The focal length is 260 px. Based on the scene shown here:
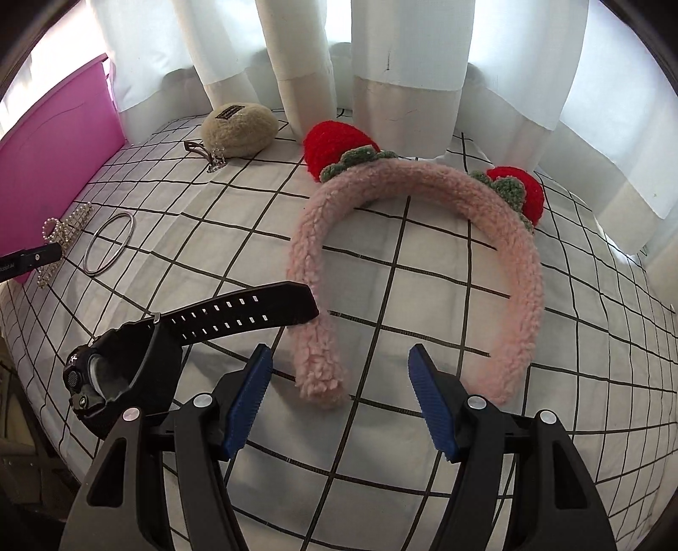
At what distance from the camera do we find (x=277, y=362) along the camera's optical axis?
12.3 centimetres

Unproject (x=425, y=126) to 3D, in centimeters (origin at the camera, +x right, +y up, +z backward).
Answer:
(6.8, 12.8, -17.0)

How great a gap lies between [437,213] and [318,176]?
87mm

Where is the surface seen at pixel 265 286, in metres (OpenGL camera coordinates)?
(-0.030, 0.001, -0.104)

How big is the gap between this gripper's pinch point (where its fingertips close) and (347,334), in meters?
0.014

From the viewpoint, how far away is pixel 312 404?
0.113 metres

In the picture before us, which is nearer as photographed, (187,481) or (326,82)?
(187,481)

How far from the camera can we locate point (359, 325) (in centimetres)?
13.2

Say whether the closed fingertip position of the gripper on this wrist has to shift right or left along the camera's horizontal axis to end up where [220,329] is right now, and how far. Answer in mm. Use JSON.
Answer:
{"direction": "left", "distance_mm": 58}

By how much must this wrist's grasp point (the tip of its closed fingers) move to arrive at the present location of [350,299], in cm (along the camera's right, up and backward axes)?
(0.5, 3.0, -1.0)

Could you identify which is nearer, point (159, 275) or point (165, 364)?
point (165, 364)

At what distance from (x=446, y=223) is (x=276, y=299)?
0.417 feet

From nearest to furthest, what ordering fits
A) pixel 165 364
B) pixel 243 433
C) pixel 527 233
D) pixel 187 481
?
pixel 187 481 < pixel 243 433 < pixel 165 364 < pixel 527 233

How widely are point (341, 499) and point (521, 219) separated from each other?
0.183m

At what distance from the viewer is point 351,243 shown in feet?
0.516

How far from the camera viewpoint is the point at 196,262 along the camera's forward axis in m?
0.153

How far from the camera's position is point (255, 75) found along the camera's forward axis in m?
0.225

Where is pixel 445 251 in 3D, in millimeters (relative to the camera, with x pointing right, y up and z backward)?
(67, 23, -154)

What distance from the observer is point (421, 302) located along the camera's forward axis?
0.452ft

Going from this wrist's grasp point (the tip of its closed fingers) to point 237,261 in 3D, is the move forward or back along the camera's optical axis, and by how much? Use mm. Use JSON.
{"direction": "forward", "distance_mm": 23}

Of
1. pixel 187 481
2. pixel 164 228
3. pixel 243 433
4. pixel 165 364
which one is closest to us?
pixel 187 481

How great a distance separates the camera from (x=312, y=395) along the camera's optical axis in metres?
0.098

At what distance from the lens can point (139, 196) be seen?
19.5 cm

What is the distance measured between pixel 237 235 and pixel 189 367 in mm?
91

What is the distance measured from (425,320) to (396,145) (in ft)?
0.490

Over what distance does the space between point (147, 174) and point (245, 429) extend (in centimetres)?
29.2
